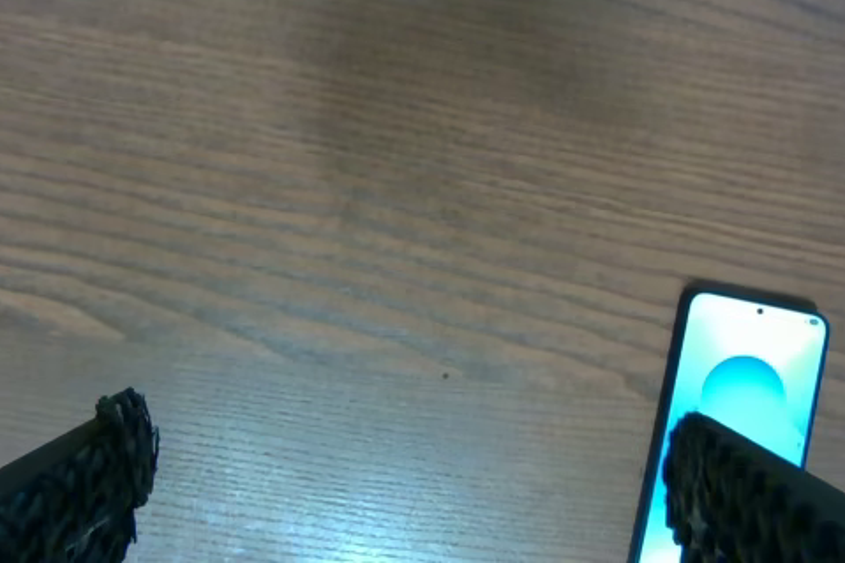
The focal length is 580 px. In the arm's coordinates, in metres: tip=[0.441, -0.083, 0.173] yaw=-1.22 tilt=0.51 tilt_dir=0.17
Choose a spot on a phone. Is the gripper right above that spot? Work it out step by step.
Phone: pixel (745, 369)
Spot straight below the gripper: (368, 335)
Offset right in the image ≈ 0.184 m
Offset up in the image ≈ -0.016 m
Image right, in the arm's axes = (cos(yaw), sin(yaw)) = (cos(-1.22), sin(-1.22)) = (0.344, -0.939)
Image up, in the arm's axes = (-sin(yaw), cos(yaw)) = (0.939, 0.344)
Move = offset right × image right + offset up × image up = 0.184 × (0.344, -0.939) + (-0.016) × (0.939, 0.344) = (0.048, -0.178) m
Goal = tip + move = (0.441, -0.083) + (0.048, -0.178) = (0.489, -0.261) m
Length of the move = √(0.048² + (-0.178)²) = 0.184 m
Lined up (within 0.02 m)? 0.184 ≥ 0.02, so no
